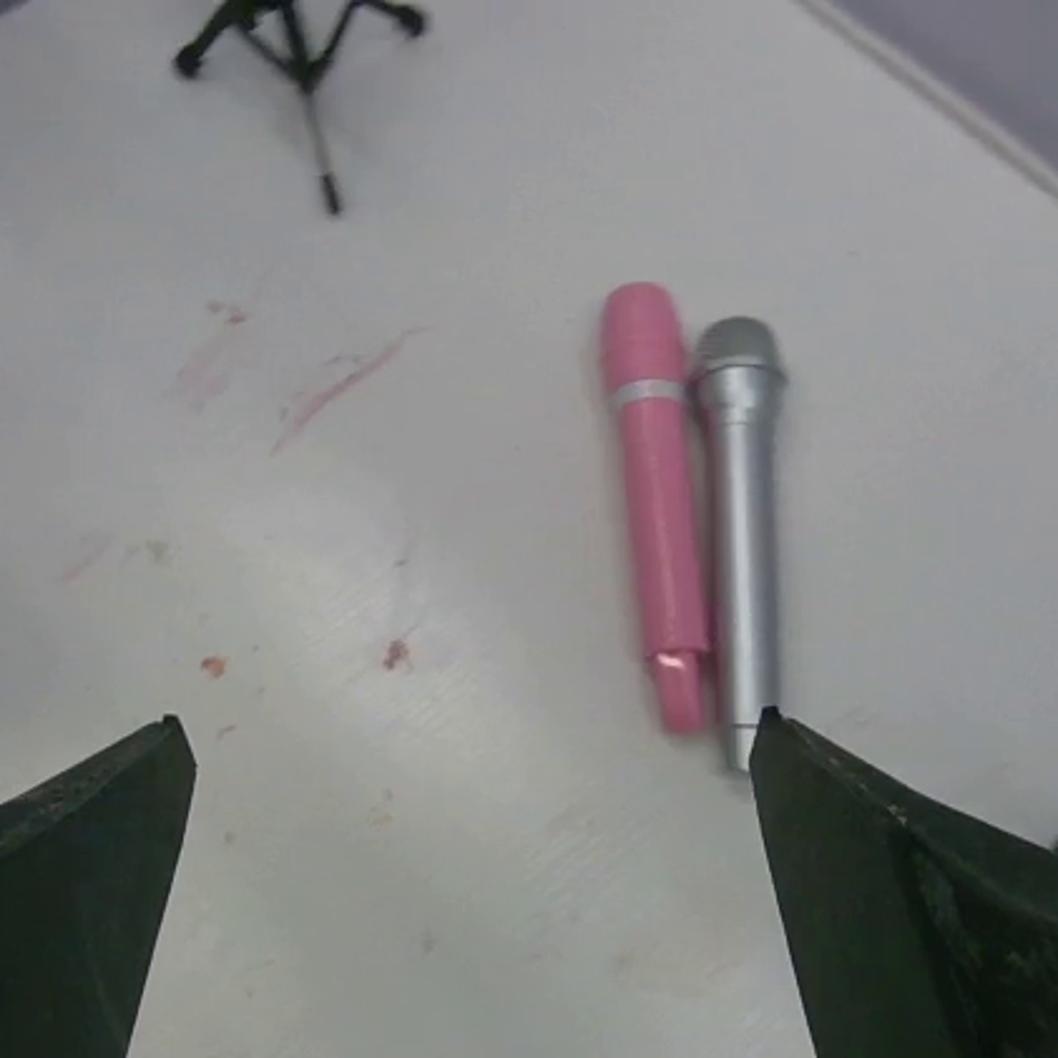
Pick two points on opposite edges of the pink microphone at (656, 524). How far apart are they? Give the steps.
True span ≈ 23.2 cm
Edge pixels: (637, 284), (673, 730)
Span in the image = √((673 − 637)² + (730 − 284)²) = 447 px
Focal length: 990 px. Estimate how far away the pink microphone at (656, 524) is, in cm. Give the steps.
Depth = focal length × true span ÷ span in the image = 990 × 23.2 ÷ 447 = 51.4 cm
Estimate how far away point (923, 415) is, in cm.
53.0
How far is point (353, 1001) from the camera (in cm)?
43.9
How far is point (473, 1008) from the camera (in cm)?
43.6
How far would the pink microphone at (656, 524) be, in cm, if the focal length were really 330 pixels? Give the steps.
Depth = focal length × true span ÷ span in the image = 330 × 23.2 ÷ 447 = 17.1 cm
